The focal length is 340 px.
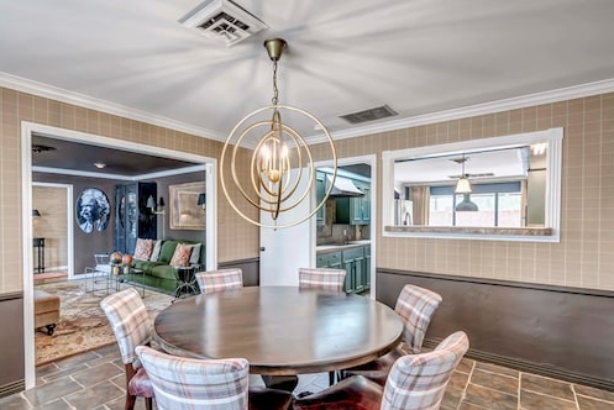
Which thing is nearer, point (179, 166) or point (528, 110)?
point (528, 110)

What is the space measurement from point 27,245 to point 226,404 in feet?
8.09

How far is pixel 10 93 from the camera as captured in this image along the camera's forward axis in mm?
2530

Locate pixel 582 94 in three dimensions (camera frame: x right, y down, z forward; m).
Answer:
(2.25, -0.90, 3.14)

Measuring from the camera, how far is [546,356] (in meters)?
3.18

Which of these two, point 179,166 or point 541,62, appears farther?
point 179,166

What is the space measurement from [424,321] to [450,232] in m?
1.65

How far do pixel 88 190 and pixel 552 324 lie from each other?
879 cm

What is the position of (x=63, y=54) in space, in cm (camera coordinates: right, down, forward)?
(-165, -101, 222)

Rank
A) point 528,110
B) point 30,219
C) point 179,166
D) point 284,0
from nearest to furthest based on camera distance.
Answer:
point 284,0, point 30,219, point 528,110, point 179,166

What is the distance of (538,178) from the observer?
153 inches

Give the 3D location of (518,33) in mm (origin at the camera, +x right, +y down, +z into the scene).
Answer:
(1237, -1007, 2240)

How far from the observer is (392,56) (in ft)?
8.05

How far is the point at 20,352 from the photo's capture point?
248 centimetres

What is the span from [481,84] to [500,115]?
2.11 ft

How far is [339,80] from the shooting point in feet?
9.33

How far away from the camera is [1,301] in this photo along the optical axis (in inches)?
94.5

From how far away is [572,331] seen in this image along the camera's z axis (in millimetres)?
3102

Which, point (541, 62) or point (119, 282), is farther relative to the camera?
point (119, 282)

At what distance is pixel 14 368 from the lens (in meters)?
2.43

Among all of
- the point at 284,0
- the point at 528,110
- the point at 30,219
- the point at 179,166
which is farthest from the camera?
the point at 179,166

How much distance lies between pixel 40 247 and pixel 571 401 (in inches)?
361

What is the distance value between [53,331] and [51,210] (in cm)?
478
